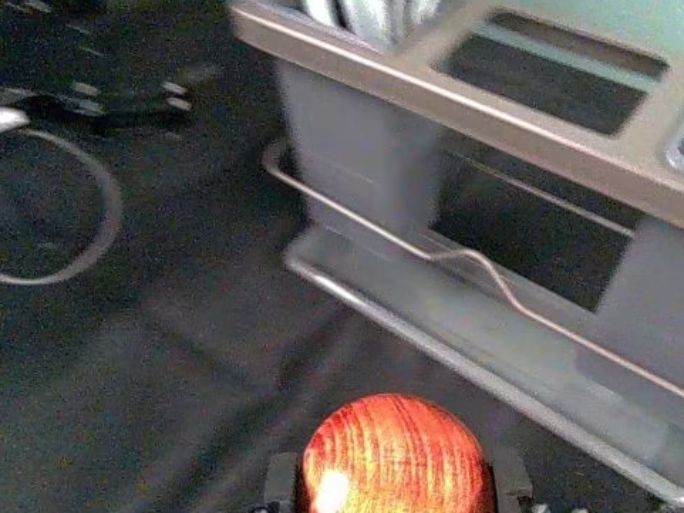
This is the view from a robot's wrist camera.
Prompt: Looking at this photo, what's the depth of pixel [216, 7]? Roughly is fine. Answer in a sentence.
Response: The z-distance from the camera to pixel [216, 7] is 21 in.

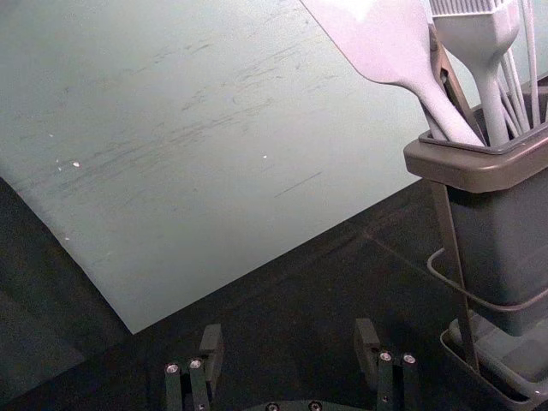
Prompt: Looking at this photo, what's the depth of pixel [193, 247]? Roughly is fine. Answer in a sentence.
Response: The z-distance from the camera to pixel [193, 247] is 28 in.

